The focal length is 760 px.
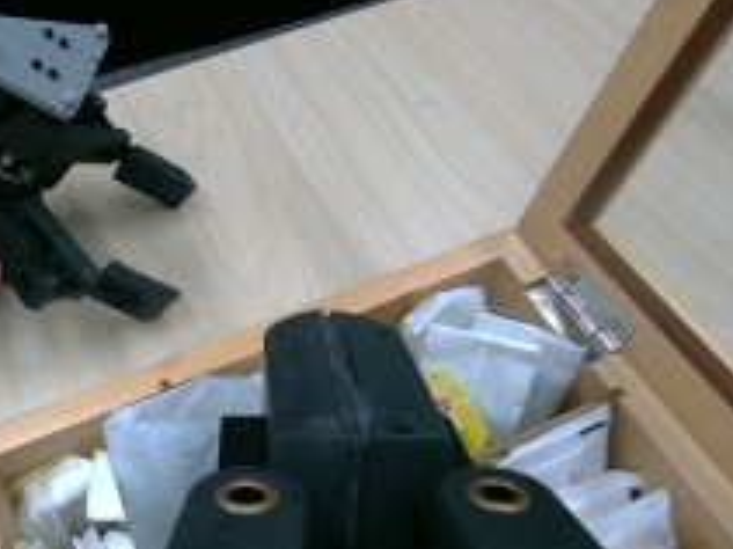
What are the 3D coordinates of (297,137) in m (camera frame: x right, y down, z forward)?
(-0.043, -0.082, 0.458)

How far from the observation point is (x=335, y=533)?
8.3 centimetres

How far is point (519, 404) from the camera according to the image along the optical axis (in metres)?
0.274

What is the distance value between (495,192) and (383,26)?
171 mm

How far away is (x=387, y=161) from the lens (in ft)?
1.463

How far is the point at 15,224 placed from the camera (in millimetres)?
309

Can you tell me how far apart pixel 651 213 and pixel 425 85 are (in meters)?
0.157

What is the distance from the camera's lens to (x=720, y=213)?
16.76 inches

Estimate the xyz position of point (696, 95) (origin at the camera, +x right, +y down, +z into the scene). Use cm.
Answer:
(19.3, -10.5, 48.7)

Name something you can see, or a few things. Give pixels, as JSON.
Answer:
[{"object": "tea bags", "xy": [175, 436]}]

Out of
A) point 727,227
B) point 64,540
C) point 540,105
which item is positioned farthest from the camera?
point 540,105

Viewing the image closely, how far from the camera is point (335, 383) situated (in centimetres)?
9.3

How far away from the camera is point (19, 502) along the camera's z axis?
0.843 ft

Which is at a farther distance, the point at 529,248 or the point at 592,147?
the point at 529,248

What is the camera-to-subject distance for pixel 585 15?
0.539m

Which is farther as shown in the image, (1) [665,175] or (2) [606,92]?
(1) [665,175]

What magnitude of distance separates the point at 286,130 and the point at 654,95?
0.247m
